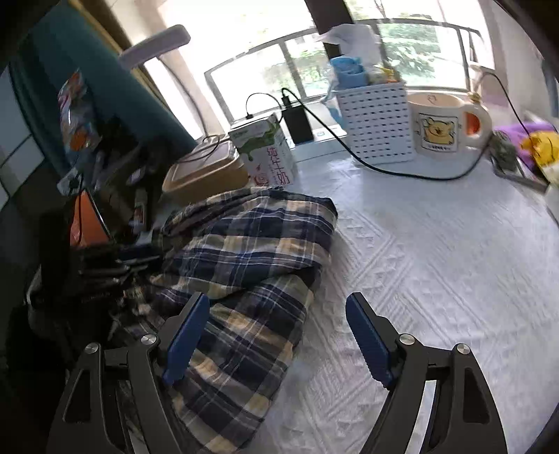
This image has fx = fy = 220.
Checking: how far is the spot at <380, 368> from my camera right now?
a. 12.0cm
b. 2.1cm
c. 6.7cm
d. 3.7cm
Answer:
c.
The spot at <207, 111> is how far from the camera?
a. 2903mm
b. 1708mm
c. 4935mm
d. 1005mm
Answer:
b.
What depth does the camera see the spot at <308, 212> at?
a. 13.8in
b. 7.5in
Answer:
b.
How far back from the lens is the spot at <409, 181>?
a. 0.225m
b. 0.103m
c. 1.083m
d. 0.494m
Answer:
a.
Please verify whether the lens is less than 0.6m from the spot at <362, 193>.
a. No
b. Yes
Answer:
b.
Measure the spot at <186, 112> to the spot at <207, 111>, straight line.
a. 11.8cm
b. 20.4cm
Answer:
b.
